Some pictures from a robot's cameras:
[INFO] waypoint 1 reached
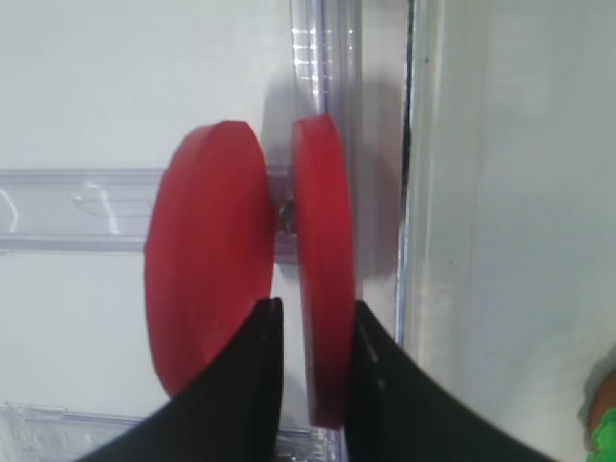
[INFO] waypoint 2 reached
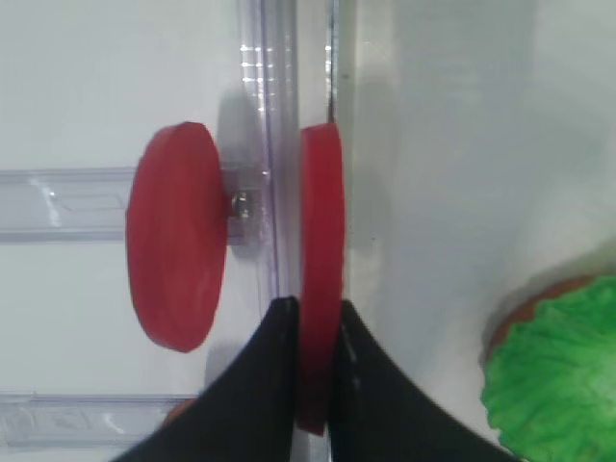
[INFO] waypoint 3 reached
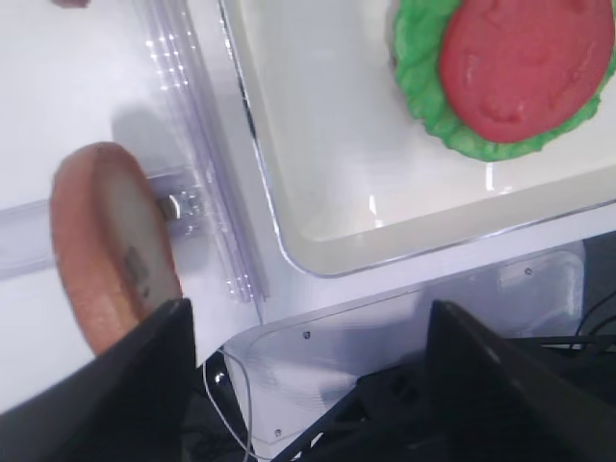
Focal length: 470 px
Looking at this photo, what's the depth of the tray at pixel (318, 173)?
It's roughly 0.253 meters from the lens.
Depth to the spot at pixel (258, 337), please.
Roughly 0.388 meters from the viewpoint.
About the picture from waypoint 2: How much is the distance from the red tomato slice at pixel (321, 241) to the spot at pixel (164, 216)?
About 0.065 meters, straight-line.
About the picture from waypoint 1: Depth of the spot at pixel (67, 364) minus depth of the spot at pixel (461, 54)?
The spot at pixel (67, 364) is farther by 0.078 meters.
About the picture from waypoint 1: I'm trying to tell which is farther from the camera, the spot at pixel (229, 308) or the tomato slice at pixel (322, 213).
My answer is the spot at pixel (229, 308).
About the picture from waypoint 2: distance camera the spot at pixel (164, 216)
Somewhere near 0.136 meters.
